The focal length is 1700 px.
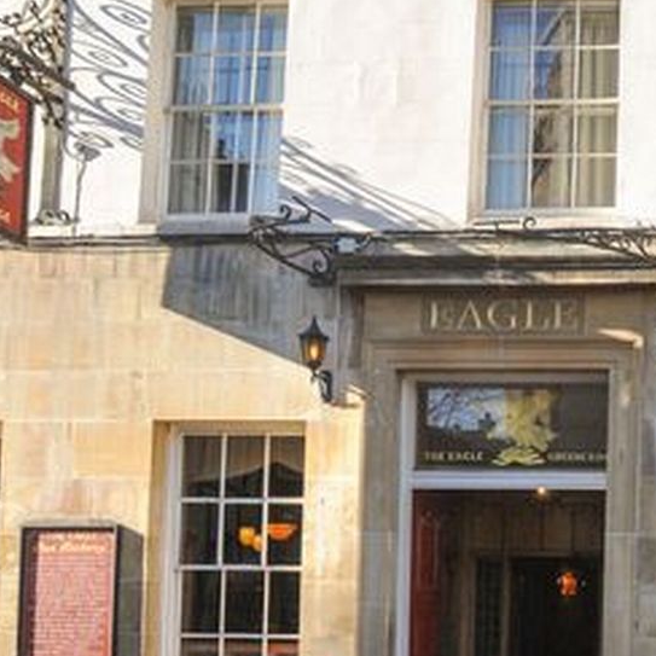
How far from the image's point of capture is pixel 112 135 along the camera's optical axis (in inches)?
580

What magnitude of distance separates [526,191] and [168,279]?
10.1 feet

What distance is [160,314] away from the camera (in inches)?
566

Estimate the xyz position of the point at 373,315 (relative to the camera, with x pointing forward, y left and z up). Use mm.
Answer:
(14024, -377, 98)

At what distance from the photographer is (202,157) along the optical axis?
1499cm

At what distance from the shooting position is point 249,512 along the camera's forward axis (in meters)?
14.4

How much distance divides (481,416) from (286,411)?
5.32ft

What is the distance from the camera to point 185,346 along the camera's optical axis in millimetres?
14283

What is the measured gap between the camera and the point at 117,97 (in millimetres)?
14807

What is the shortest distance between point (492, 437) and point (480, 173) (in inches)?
86.9

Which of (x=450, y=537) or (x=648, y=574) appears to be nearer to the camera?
(x=648, y=574)

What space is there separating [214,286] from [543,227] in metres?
2.76

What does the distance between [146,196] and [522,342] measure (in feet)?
11.4

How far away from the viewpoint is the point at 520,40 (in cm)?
1467

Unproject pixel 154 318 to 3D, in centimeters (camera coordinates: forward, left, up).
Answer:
(1438, 145, 8)

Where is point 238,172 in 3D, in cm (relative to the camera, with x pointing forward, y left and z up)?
(1491, 77, 133)

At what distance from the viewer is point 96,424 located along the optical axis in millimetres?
14363

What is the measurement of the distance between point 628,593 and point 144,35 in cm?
624

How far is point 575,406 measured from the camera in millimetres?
13962
